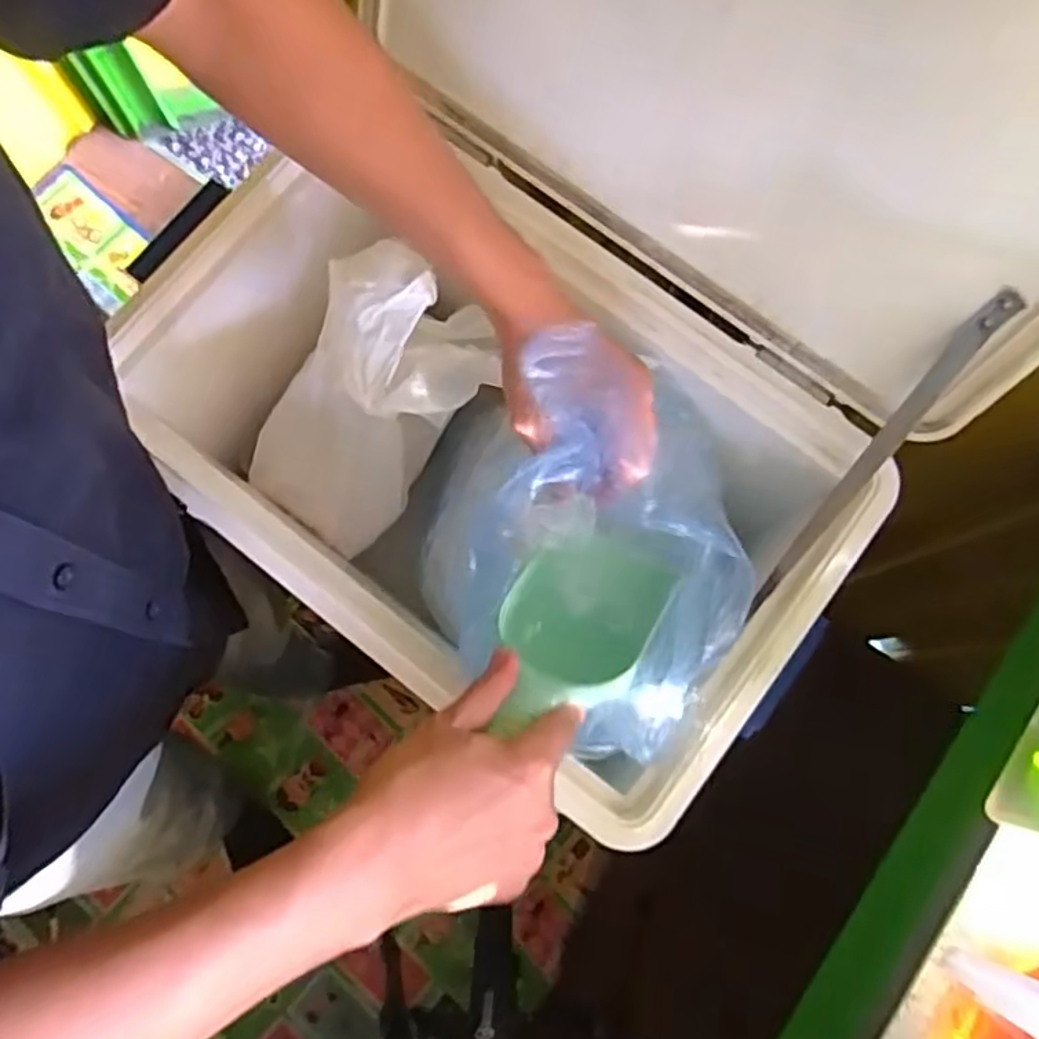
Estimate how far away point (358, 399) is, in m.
0.537
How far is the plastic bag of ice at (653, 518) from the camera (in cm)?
50.6
